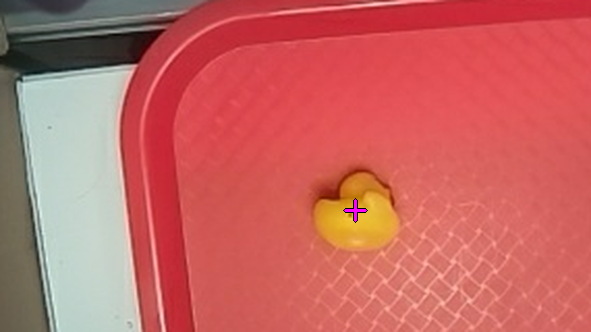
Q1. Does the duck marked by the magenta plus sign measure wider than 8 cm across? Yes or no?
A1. no

